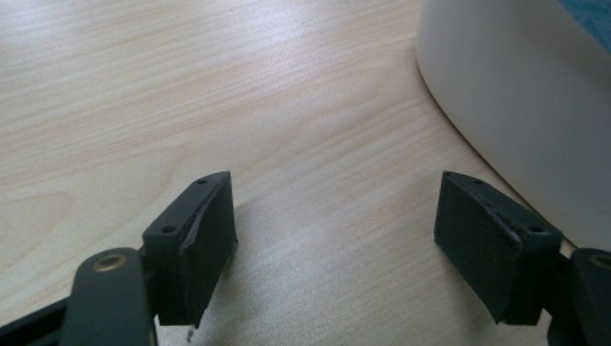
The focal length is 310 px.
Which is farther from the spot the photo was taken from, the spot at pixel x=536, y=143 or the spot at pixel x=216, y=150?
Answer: the spot at pixel x=216, y=150
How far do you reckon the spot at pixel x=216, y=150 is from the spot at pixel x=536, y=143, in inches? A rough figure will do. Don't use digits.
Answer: five inches
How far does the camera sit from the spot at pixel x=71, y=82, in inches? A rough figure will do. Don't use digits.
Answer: six inches
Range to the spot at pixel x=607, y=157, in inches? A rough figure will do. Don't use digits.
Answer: four inches
